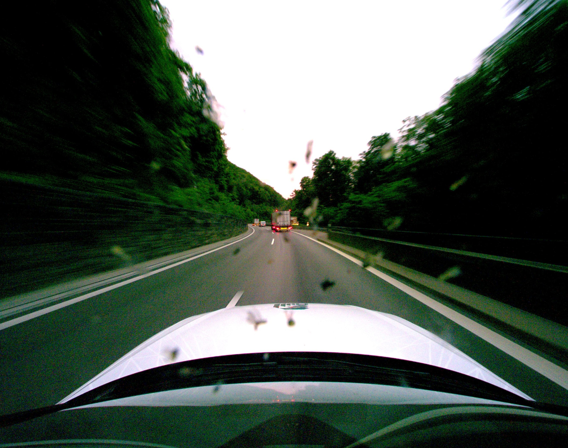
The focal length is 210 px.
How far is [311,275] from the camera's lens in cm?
624

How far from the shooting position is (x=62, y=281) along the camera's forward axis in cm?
569

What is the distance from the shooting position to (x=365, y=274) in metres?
6.11

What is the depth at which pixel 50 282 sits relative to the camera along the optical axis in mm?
5405

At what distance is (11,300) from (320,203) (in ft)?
220

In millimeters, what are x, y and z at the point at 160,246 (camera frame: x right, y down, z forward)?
(-6118, 1150, 10225)

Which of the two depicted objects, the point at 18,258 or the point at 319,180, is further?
the point at 319,180

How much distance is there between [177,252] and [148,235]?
8.66 feet

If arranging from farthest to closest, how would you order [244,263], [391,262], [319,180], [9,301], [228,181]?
[319,180] > [228,181] > [244,263] > [391,262] > [9,301]

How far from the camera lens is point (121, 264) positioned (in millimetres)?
7704

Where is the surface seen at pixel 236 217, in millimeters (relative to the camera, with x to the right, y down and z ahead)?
(-7748, -796, 32178)

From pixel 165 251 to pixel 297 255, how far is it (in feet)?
21.5

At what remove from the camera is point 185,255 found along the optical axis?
37.0ft

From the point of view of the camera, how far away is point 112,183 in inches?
484

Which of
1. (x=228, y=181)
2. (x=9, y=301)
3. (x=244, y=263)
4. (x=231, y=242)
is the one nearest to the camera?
(x=9, y=301)

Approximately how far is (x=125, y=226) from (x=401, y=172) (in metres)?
14.8

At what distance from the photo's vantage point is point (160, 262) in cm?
906

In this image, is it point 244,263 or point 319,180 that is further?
point 319,180

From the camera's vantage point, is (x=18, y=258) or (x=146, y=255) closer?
(x=18, y=258)

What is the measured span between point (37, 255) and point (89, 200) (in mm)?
2108

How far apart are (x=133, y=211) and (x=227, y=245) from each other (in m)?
8.42

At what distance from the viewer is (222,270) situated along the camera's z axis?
729 centimetres

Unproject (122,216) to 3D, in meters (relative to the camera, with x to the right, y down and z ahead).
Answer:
(-6.21, -0.22, 7.97)
